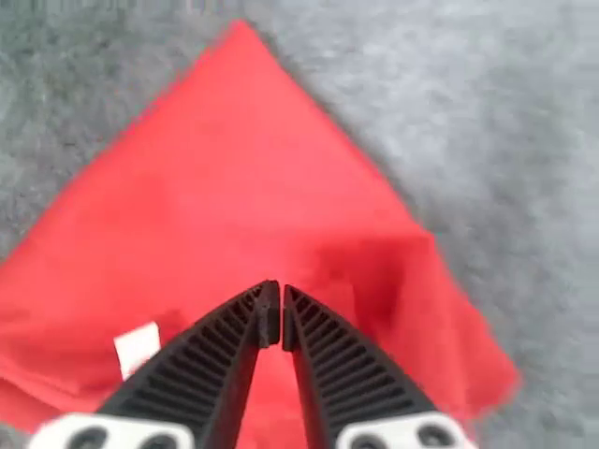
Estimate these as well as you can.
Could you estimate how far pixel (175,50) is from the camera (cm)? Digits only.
15.9
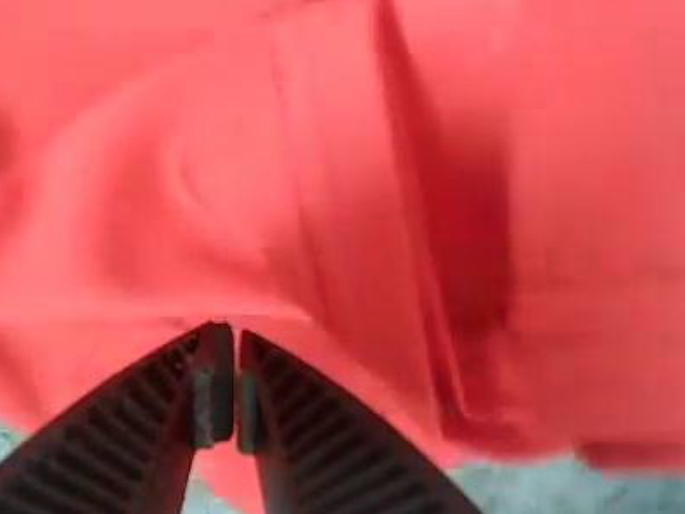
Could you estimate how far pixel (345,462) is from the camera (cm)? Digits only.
10.0
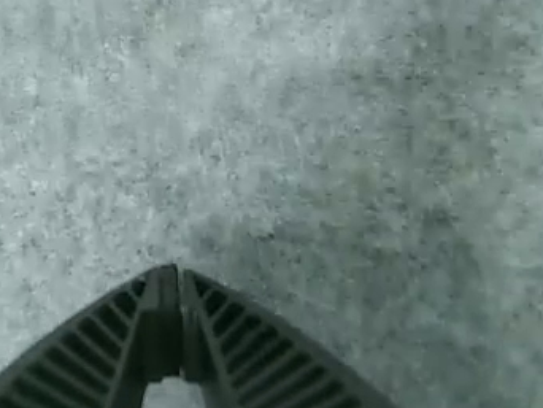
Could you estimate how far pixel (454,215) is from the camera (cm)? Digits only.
16.0
